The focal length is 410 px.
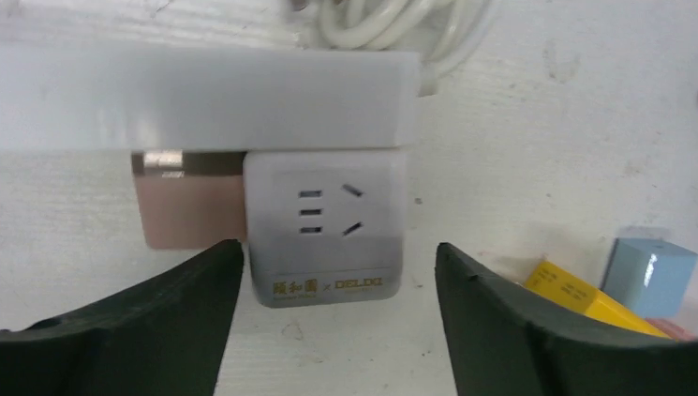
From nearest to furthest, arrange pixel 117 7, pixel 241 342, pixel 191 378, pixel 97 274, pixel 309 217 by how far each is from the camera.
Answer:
pixel 191 378 → pixel 309 217 → pixel 117 7 → pixel 97 274 → pixel 241 342

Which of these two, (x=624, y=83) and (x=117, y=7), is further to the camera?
(x=624, y=83)

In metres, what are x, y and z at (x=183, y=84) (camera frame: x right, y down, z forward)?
(-0.048, -0.033, 0.118)

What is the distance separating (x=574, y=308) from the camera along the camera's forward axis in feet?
0.633

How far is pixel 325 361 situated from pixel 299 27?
0.567 ft

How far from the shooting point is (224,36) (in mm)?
169

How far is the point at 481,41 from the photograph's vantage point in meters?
0.197

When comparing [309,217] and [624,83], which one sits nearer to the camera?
[309,217]

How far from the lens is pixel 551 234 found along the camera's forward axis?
24.0 centimetres

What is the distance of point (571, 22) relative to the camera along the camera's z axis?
0.206 m

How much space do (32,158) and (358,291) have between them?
0.467 feet

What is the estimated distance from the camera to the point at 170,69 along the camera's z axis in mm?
118

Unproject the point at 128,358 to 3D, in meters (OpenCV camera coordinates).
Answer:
(-0.042, 0.031, 0.077)

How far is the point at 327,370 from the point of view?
0.228 m

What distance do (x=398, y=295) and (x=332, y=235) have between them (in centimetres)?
10.2

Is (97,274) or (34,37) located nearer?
(34,37)

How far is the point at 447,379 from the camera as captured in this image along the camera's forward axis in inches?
9.90

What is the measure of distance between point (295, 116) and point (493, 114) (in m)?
0.127

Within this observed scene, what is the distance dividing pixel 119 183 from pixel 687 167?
324mm

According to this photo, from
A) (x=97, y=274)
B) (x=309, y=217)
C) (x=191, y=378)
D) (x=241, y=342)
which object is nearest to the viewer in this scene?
(x=191, y=378)

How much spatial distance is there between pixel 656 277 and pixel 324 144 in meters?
0.227

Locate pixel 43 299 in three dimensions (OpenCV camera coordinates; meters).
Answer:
(-0.137, 0.046, 0.180)

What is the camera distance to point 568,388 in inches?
2.20
